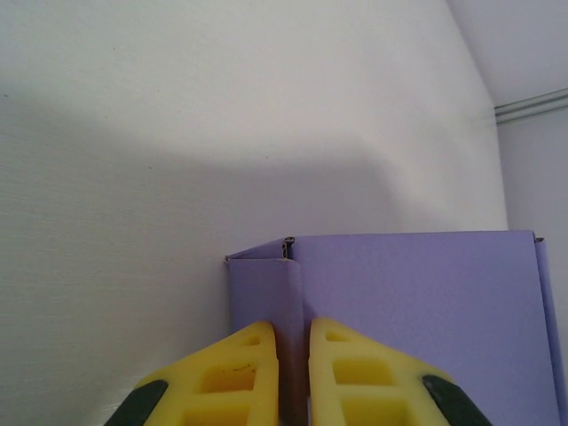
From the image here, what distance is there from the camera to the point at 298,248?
0.298ft

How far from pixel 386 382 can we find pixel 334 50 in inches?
7.46

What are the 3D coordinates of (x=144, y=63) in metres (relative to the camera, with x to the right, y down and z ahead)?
(-0.042, -0.046, 0.107)

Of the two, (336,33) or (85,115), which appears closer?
(85,115)

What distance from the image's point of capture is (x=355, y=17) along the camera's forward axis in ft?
0.767

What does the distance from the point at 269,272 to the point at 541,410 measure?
150 millimetres

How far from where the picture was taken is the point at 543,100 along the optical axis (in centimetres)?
68.0

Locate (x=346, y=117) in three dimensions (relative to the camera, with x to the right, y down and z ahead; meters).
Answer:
(0.039, -0.057, 0.207)

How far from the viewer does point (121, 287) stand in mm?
94

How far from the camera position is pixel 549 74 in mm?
632

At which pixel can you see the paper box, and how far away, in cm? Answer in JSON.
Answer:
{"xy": [416, 302], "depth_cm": 11.4}

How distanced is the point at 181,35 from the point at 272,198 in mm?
69

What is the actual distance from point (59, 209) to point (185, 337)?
5.2 cm

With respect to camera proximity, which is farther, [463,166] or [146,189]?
[463,166]

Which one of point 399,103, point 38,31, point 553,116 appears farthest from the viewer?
point 553,116

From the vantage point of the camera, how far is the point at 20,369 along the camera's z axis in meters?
0.075

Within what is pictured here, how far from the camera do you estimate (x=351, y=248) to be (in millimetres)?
101

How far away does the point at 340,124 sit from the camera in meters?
0.200
